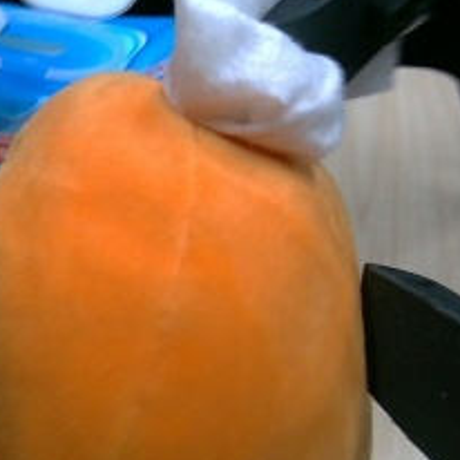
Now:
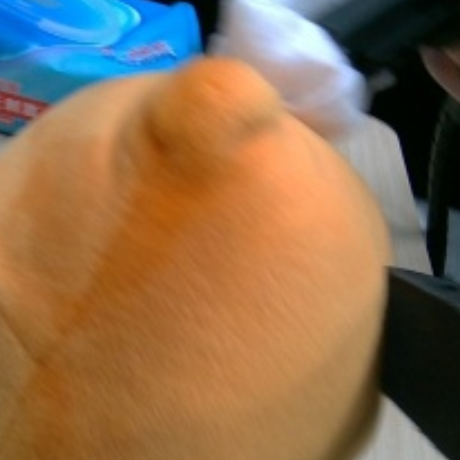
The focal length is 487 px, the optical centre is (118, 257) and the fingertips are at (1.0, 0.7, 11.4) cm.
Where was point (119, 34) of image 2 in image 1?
[125, 62]
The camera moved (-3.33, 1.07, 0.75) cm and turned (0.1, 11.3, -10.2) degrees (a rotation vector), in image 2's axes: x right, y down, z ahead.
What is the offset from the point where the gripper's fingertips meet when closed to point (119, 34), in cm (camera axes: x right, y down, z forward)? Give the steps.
Match in image 1: (125, 62)
Lens distortion: small
With the camera's turn undone = (125, 62) rotated by (-0.1, -11.3, 10.2) degrees = (64, 57)
Parallax in x = 64 − 119 = -55 px
Pixels from centre = 64 − 118 = -54 px
Depth = (focal length × move right − pixels from centre × move ahead) / parallax = (487 × (-3.33) − (-54) × 0.75) / (-55) = (-1621.71 − (-40.5)) / (-55) = -1581.21 / (-55) = 28.7 cm
Right of the camera = (x − centre x) × depth / focal length = (119 − 118) × 28.7 / 487 = 0.1 cm
Down from the camera = (y − centre y) × depth / focal length = (34 − 257) × 28.7 / 487 = -13.1 cm
From the fingertips = (right, down, depth) − fingertips = (0.1, -13.1, 28.7) − (1.0, 0.7, 11.4) = (-0.9, -13.8, 17.3) cm
Would closing now pinch that exact spot? no
